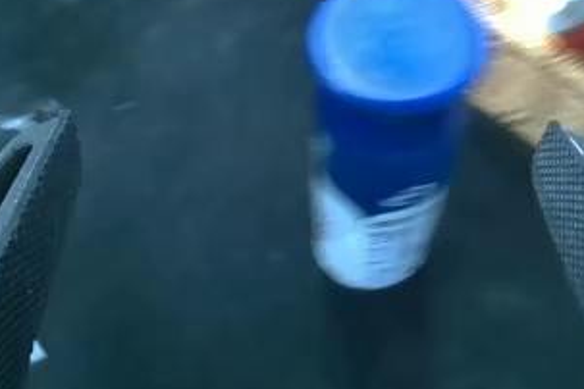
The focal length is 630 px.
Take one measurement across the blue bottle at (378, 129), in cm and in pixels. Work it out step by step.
True size ~ 4.4 cm
Edges: (317, 129), (463, 129)
Apparent size = 463 - 317 = 146 px
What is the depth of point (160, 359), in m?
0.311
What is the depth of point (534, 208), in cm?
32.3
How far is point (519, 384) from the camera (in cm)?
28.7
